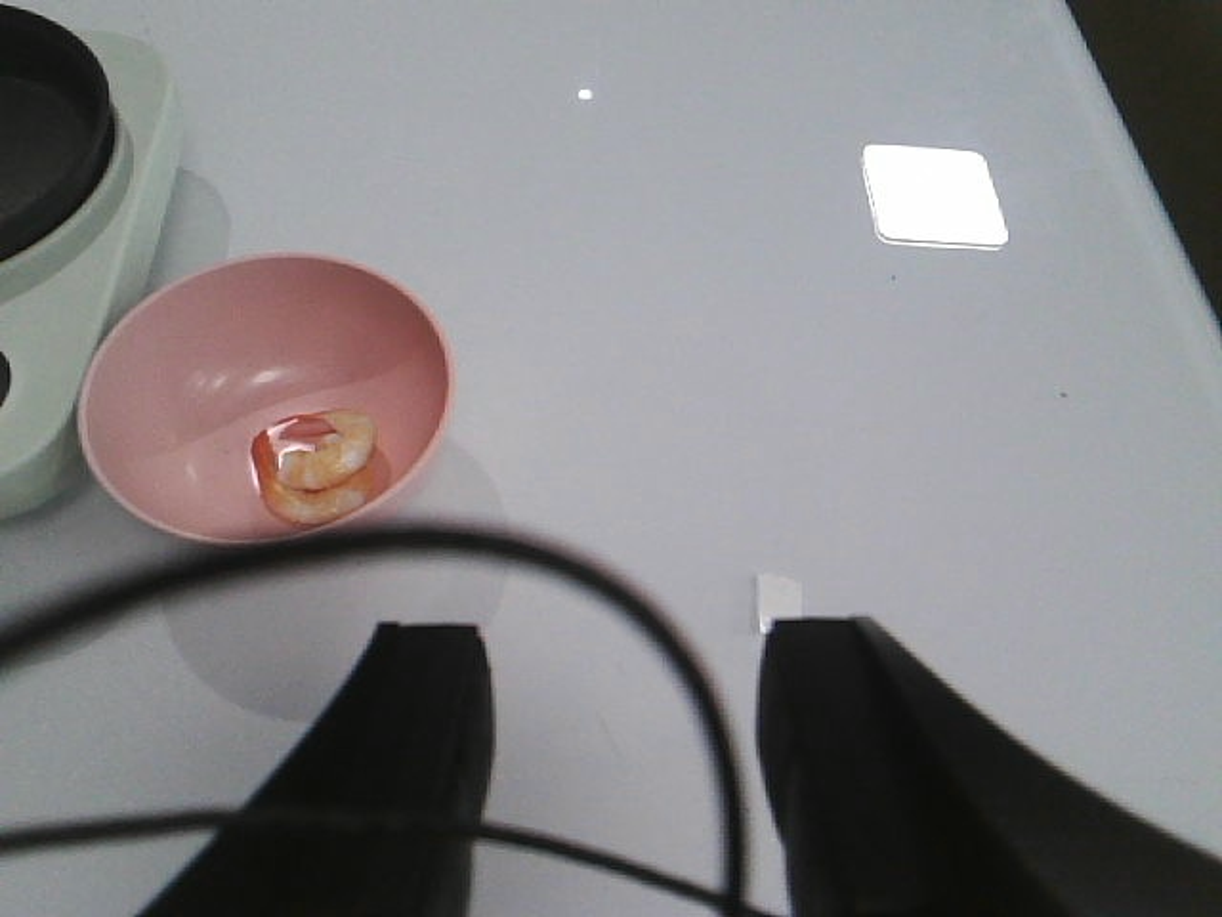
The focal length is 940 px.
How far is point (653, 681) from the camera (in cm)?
36.8
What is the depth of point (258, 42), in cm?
55.6
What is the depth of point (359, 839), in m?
0.07
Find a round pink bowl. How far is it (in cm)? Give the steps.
Location: (260, 339)
Edge pixels: (238, 259), (293, 535)
Span in pixels = √((293 − 238)² + (535 − 259)²) = 281 px
True span ≈ 11.5 cm
Depth = focal length × true span ÷ span in pixels = 940 × 11.5 ÷ 281 = 38.5 cm
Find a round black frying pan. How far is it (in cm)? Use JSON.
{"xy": [58, 119], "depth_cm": 42.5}
